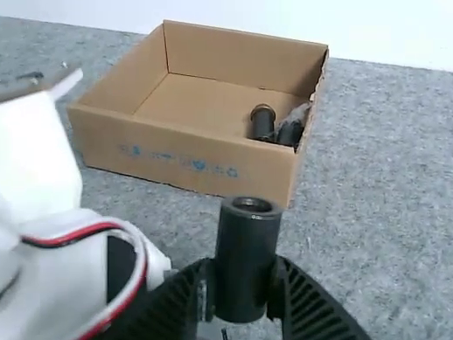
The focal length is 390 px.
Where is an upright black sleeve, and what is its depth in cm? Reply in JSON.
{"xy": [243, 250], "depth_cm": 12.1}
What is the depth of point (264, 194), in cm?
25.8
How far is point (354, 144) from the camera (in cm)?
31.9
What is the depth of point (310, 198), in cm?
27.4
